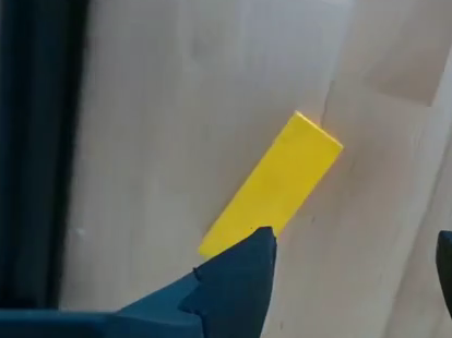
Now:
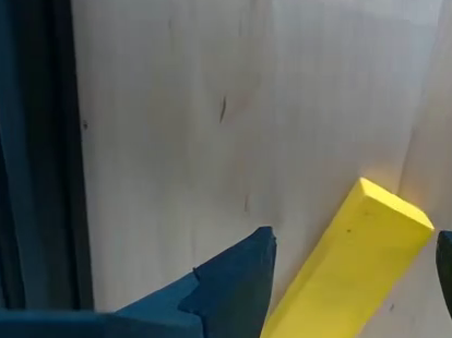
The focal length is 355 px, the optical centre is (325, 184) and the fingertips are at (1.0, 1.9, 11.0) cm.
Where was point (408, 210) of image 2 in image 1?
[327, 134]
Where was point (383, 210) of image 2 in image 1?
[312, 130]
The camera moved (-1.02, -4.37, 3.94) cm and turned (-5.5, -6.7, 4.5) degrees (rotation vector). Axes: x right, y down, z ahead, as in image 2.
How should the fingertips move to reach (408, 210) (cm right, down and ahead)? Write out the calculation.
Match in image 1: (327, 134)
Lens distortion: small
With the camera's turn undone = (327, 134) rotated by (5.5, 6.7, -4.5) degrees = (364, 97)
Parallax in y = 97 - 210 = -113 px
Pixels from centre = 97 - 184 = -87 px
Depth = (focal length * move down - pixels from centre * move ahead) / parallax = (355 * (-4.37) - (-87) * 3.94) / (-113) = (-1551.35 - (-342.78)) / (-113) = -1208.57 / (-113) = 10.7 cm
Right of the camera = (x - centre x) * depth / focal length = (408 - 325) * 10.7 / 355 = 2.5 cm
Down from the camera = (y - centre y) * depth / focal length = (210 - 184) * 10.7 / 355 = 0.8 cm
Offset = (right, down, depth) - fingertips = (2.5, 0.8, 10.7) - (1.0, 1.9, 11.0) = (1.5, -1.1, -0.3) cm
Between the fingers? maybe
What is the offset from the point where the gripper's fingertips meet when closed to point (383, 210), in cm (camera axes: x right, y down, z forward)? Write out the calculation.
Match in image 1: (312, 130)
Lens distortion: small
With the camera's turn undone = (312, 130) rotated by (5.5, 6.7, -4.5) degrees = (348, 94)
Parallax in y = 94 - 210 = -116 px
Pixels from centre = 94 - 184 = -90 px
Depth = (focal length * move down - pixels from centre * move ahead) / parallax = (355 * (-4.37) - (-90) * 3.94) / (-116) = (-1551.35 - (-354.6)) / (-116) = -1196.75 / (-116) = 10.3 cm
Right of the camera = (x - centre x) * depth / focal length = (383 - 325) * 10.3 / 355 = 1.7 cm
Down from the camera = (y - centre y) * depth / focal length = (210 - 184) * 10.3 / 355 = 0.8 cm
Offset = (right, down, depth) - fingertips = (1.7, 0.8, 10.3) - (1.0, 1.9, 11.0) = (0.7, -1.1, -0.7) cm
Between the fingers? maybe
